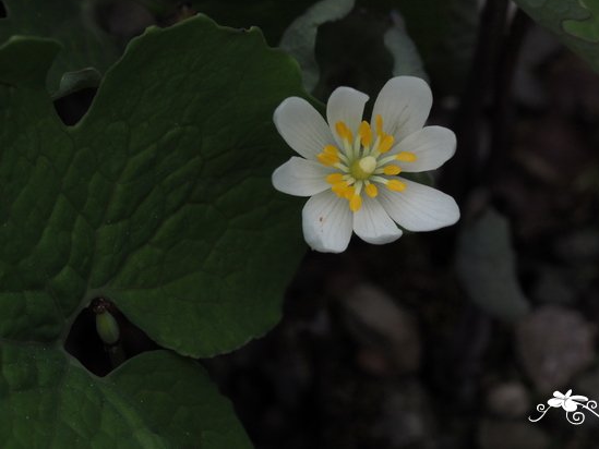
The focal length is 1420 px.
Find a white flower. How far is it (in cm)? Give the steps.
Pixel: (366, 166)
Edge pixels: (272, 179), (453, 153)
Apparent size = √((453 − 272)² + (179 − 153)²) = 183 px
Real size ≈ 3.7 cm
Depth = focal length × real size ÷ apparent size = 1420 × 3.7 ÷ 183 = 28.7 cm
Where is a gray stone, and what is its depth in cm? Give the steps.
Pixel: (554, 346)
Edge pixels: (543, 392), (562, 307)
Apparent size = √((562 − 543)² + (392 − 307)²) = 87 px
Real size ≈ 2.4 cm
Depth = focal length × real size ÷ apparent size = 1420 × 2.4 ÷ 87 = 39.2 cm
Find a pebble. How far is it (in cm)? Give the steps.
Pixel: (381, 330)
Edge pixels: (352, 286), (408, 372)
Apparent size = √((408 − 352)² + (372 − 286)²) = 103 px
Real size ≈ 2.8 cm
Depth = focal length × real size ÷ apparent size = 1420 × 2.8 ÷ 103 = 38.6 cm
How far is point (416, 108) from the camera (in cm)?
29.0
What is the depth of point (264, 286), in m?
0.307
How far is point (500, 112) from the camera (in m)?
0.367
